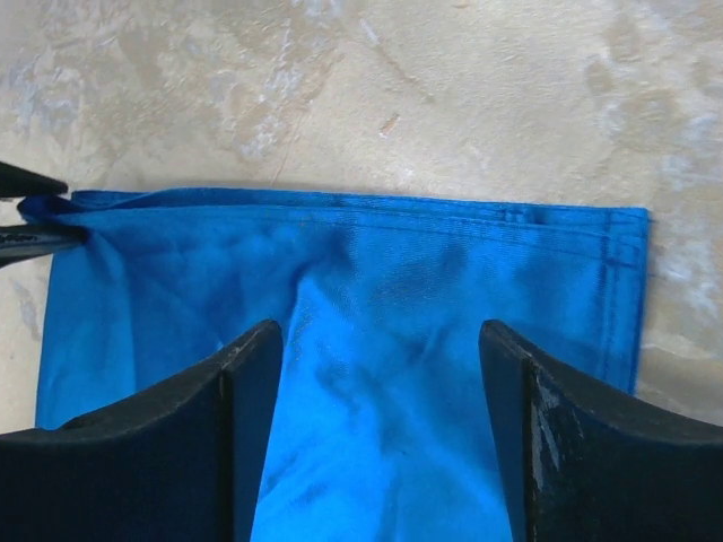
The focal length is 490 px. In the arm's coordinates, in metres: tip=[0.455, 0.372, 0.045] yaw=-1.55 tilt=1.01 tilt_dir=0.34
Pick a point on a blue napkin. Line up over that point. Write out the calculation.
Blue napkin: at (381, 276)
Spot straight below the gripper: (409, 325)
Error right in the image ~ -0.011 m
Error up in the image ~ 0.017 m
Image right, in the arm's axes = (cos(yaw), sin(yaw)) = (cos(-1.55), sin(-1.55)) = (0.021, -1.000)
Image up, in the arm's axes = (-sin(yaw), cos(yaw)) = (1.000, 0.021)
Move = error right * image right + error up * image up = -0.011 * (0.021, -1.000) + 0.017 * (1.000, 0.021) = (0.017, 0.011) m
Target = tip + move = (0.455, 0.372) + (0.017, 0.011) = (0.472, 0.383) m
Distance to move = sqrt(0.017**2 + 0.011**2) = 0.02025 m
Lined up already (within 0.02 m)? 0.02025 >= 0.02, so no
